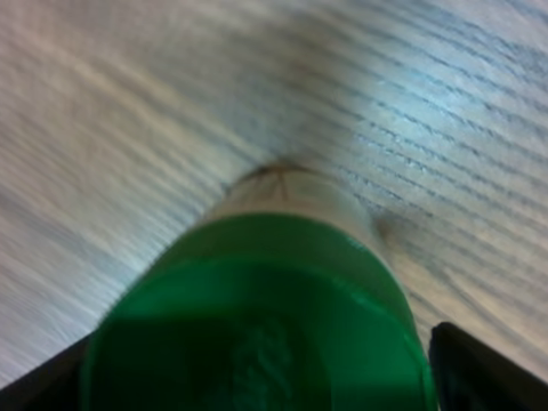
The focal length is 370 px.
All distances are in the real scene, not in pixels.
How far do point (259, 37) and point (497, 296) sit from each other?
13.3cm

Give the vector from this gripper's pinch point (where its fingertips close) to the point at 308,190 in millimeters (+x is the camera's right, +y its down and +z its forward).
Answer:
(7, -39, 29)

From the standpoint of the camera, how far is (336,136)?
135 mm

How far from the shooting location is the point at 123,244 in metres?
0.157

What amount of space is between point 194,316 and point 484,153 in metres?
0.118

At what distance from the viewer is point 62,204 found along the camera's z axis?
0.156 m

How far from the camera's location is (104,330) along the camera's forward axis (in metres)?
0.063

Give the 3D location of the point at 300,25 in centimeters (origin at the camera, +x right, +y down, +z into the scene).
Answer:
(0.9, -6.2, 12.7)

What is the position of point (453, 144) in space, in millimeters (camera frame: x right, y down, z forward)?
(65, -22, 130)

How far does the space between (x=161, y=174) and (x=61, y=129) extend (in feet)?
0.141

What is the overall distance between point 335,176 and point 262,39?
55 mm

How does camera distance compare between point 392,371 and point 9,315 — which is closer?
point 392,371

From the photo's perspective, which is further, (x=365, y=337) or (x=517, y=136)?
(x=517, y=136)

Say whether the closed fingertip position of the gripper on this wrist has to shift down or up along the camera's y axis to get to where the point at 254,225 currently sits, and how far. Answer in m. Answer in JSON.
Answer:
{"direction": "up", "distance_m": 0.031}

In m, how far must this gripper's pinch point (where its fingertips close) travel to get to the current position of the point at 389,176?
0.072

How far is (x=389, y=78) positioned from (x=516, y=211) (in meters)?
0.068

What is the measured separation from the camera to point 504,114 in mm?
125

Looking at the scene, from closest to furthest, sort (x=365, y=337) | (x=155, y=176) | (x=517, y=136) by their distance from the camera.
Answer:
1. (x=365, y=337)
2. (x=517, y=136)
3. (x=155, y=176)

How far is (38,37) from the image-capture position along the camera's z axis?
0.140 meters

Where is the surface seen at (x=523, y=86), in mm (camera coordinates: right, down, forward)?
(86, -41, 122)

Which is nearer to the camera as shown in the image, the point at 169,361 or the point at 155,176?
the point at 169,361

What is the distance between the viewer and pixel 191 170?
0.145 meters

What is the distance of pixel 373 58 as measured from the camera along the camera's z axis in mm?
127

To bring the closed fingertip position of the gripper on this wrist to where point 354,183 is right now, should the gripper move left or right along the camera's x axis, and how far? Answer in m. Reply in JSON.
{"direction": "right", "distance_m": 0.026}

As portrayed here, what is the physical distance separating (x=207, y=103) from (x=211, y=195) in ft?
0.115

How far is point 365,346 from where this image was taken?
2.37 inches

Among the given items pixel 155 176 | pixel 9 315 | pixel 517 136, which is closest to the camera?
pixel 517 136
